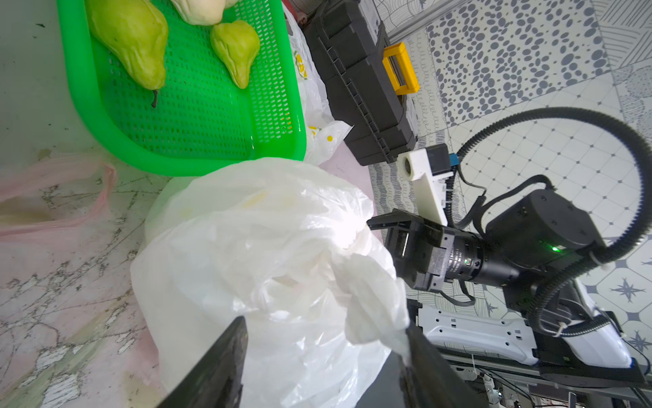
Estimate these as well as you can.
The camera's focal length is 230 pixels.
- Robot, how far up or down in your own frame do you need to shift to line up with the green basket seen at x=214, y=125 (cm)?
= 2.3 up
- Does the end effector have to travel left to line up with the green basket?
= yep
- How far is the green basket from me, looking through this camera (cm)?
= 35.1
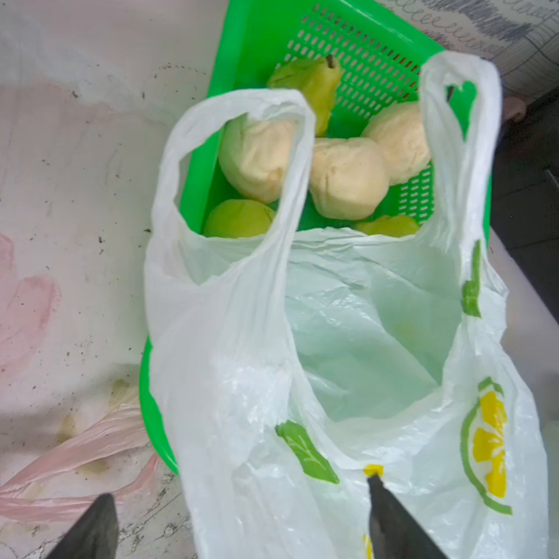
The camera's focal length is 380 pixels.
- Robot, how far up or down in your own frame do you need to shift to line up with the green basket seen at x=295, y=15 (cm)?
= 14.2 up
- Does the end effector have to travel left to line up with the green basket?
= nope
- How far is the green basket from me, looking through this camera (cm)?
= 32.4
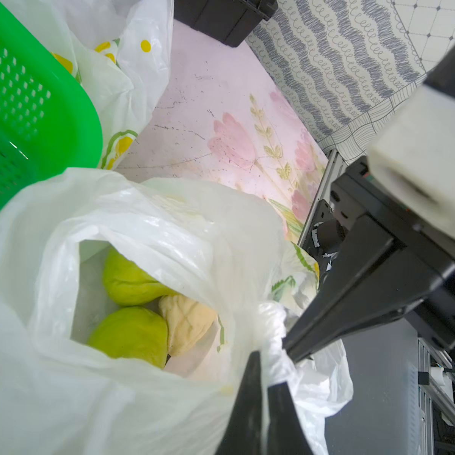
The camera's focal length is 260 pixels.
- Robot, how far up or down in your own frame do you need to shift to line up with the green basket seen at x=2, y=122 (cm)?
= 5.8 up
- Does the end effector have to travel left to line up with the green basket?
= yep
- How far is the green basket from me, looking through this camera (cm)?
= 24.0
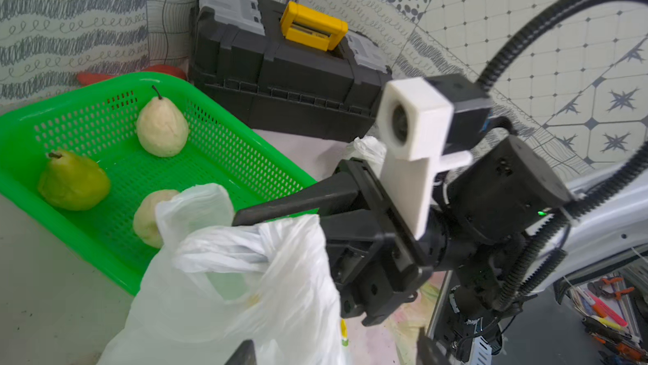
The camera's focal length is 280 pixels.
- Does the end effector have to travel left to line up with the green pear seen at x=74, y=184?
= yep
- How far is the green pear seen at x=74, y=184 from me, looking through this camera (cm)?
= 33.3
